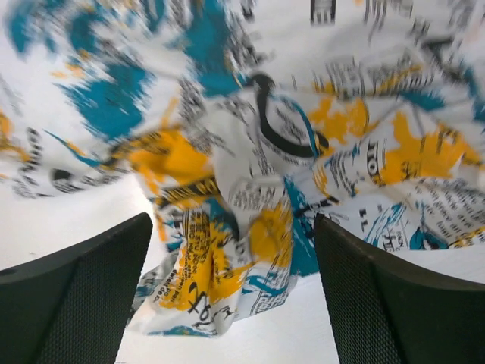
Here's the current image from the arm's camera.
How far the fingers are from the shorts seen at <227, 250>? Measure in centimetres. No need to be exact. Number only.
6

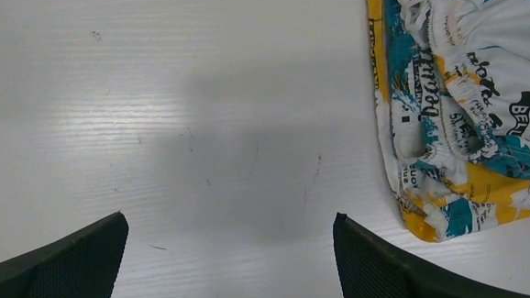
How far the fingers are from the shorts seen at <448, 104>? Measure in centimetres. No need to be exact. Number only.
23

